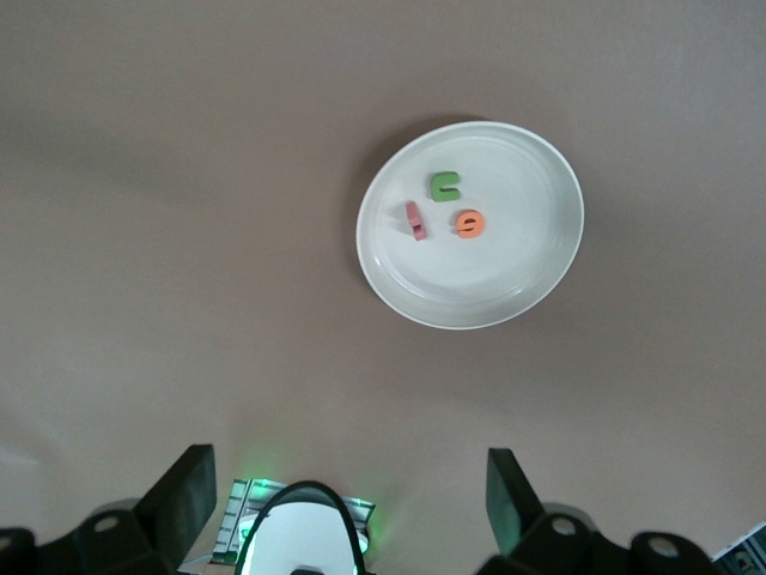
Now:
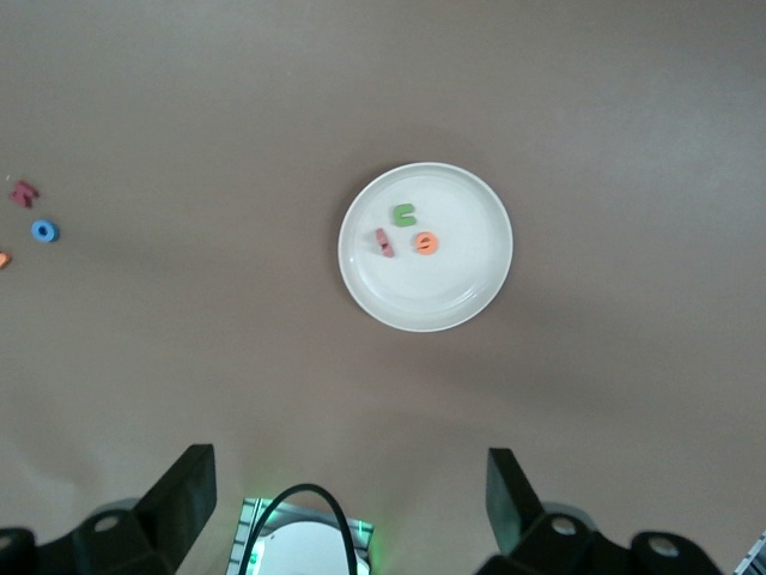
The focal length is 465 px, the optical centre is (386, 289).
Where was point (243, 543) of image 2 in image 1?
[234, 515]
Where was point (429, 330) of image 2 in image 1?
[460, 326]
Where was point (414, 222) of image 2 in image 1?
[457, 196]
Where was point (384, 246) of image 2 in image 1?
[417, 227]
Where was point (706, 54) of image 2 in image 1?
out of view
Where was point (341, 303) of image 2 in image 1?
[354, 288]
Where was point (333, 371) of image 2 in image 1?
[339, 361]
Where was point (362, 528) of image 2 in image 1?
[360, 505]
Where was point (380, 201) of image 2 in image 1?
[415, 166]
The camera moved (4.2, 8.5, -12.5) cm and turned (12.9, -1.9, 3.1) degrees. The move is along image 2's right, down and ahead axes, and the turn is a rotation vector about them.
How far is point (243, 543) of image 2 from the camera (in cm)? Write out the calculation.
In image 1: (234, 515)
Lens distortion: small
With the camera's turn undone = (234, 515) rotated by (-12.9, 1.9, -3.1) degrees = (246, 669)
Parallax in y = 669 - 543 = 126 px
Pixels from centre = 669 - 289 = 380 px
Depth = (focal length * move down - pixels from centre * move ahead) / parallax = (465 * 8.5 - 380 * (-12.5)) / 126 = (3952.5 - (-4750)) / 126 = 8702.5 / 126 = 69.1 cm
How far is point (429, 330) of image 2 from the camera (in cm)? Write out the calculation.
In image 1: (460, 326)
Lens distortion: small
With the camera's turn undone = (460, 326) rotated by (-12.9, 1.9, -3.1) degrees = (485, 431)
Parallax in y = 431 - 330 = 101 px
Pixels from centre = 431 - 289 = 142 px
Depth = (focal length * move down - pixels from centre * move ahead) / parallax = (465 * 8.5 - 142 * (-12.5)) / 101 = (3952.5 - (-1775)) / 101 = 5727.5 / 101 = 56.7 cm
